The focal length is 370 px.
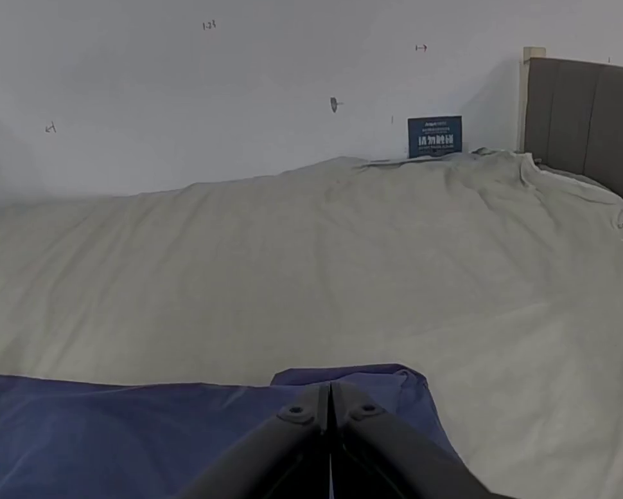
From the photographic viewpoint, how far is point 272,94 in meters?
1.007

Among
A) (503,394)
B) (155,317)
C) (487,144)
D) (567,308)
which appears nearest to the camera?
(503,394)

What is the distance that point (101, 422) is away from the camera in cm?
34.1

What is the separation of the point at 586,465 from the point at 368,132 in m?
1.005

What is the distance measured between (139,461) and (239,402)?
0.123m

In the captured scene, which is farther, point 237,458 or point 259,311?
point 259,311

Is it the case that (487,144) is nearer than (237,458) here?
No

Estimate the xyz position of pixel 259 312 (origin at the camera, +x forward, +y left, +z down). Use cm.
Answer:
(49.2, 7.1, 8.6)

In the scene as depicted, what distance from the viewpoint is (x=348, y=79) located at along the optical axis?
987 mm

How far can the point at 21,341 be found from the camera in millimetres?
461

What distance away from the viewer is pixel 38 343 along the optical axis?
45.8cm

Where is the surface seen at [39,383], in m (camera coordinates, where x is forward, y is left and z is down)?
(0.385, 0.367, 0.183)

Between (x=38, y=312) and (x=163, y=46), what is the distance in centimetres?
82.0

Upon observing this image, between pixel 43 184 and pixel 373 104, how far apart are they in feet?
3.998

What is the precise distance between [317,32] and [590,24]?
0.951 metres

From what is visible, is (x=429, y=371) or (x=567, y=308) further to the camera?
(x=567, y=308)

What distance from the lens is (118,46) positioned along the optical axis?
0.918 m

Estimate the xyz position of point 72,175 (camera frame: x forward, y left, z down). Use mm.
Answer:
(1116, 860, -249)

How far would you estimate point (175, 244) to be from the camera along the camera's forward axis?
2.307 feet

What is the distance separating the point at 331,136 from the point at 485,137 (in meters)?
0.506

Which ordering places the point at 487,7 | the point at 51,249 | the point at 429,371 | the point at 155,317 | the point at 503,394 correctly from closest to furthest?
the point at 503,394, the point at 429,371, the point at 155,317, the point at 51,249, the point at 487,7

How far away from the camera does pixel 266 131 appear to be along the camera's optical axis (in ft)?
3.483

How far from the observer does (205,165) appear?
1109 mm
